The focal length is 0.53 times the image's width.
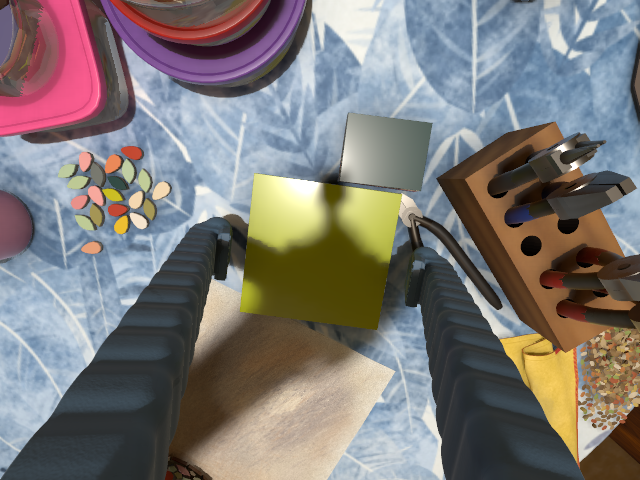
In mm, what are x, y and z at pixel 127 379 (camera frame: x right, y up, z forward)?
(-46, -33, 82)

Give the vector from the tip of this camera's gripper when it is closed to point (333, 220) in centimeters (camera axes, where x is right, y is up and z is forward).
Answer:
(1.3, 3.5, 1.7)

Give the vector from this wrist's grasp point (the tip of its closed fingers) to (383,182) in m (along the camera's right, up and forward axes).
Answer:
(0.058, 0.069, 0.011)

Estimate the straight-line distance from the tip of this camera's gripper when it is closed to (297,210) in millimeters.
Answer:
51

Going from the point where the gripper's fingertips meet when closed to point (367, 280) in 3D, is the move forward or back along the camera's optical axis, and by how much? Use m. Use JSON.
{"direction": "forward", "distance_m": 0.028}

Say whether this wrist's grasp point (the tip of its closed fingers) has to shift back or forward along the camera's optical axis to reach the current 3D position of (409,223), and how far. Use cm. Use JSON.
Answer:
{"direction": "forward", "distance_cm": 3.3}

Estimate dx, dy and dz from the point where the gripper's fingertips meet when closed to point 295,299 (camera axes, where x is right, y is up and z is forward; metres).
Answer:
(-0.023, -0.041, 0.031)

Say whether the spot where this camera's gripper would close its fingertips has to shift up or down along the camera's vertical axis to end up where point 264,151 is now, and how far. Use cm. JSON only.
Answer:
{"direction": "up", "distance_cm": 10.2}

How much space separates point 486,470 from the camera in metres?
0.08

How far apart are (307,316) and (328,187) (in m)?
0.13

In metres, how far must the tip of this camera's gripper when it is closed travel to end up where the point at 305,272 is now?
0.03

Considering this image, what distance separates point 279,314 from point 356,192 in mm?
138

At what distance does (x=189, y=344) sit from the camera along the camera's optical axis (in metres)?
0.12

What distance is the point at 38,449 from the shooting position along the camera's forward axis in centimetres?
6.1

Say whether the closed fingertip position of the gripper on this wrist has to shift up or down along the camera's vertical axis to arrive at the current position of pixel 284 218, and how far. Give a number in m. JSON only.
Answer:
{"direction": "up", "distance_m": 0.037}

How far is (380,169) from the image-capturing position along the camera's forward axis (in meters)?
0.31

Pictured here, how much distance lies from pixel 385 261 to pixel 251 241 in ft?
0.42

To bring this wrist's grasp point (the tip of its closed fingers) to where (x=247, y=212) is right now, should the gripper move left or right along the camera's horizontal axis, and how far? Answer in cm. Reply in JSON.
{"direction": "left", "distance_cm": 7.2}

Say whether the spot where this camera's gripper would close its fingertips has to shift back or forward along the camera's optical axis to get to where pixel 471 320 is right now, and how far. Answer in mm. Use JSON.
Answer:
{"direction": "back", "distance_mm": 146}

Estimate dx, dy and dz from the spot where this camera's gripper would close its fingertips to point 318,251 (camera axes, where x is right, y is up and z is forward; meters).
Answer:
(-0.001, 0.006, 0.023)
